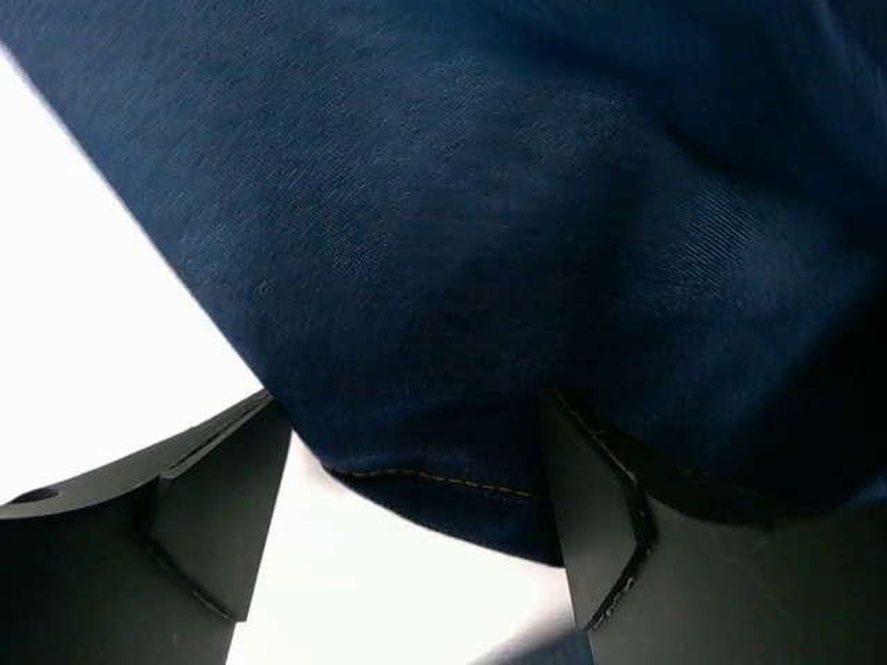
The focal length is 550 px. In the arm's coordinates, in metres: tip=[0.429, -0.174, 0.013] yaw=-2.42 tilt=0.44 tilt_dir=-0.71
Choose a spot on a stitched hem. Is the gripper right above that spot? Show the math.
Stitched hem: at (444, 480)
Spot straight below the gripper: (413, 398)
Gap right in the image ≈ 0.009 m
Gap up in the image ≈ -0.019 m
Image right, in the arm's axes = (cos(yaw), sin(yaw)) = (cos(-2.42), sin(-2.42)) = (-0.751, -0.661)
Image up, in the arm's axes = (-sin(yaw), cos(yaw)) = (0.661, -0.751)
Move = gap right × image right + gap up × image up = 0.009 × (-0.751, -0.661) + (-0.019) × (0.661, -0.751) = (-0.019, 0.008) m
New position = tip + move = (0.429, -0.174) + (-0.019, 0.008) = (0.410, -0.166) m
Length of the move = √((-0.019)² + 0.008²) = 0.021 m
Lined up (within 0.02 m)? 0.021 ≥ 0.02, so no
